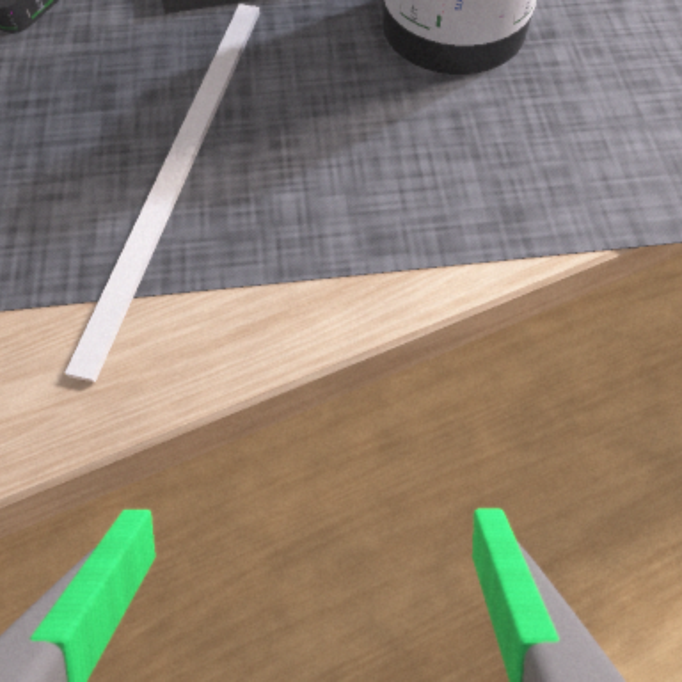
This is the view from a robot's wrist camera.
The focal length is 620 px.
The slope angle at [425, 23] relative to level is 90°.
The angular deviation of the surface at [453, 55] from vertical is 0°.
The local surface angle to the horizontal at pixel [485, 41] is 89°.
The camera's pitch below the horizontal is 64°.
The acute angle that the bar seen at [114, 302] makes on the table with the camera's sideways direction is 77°.
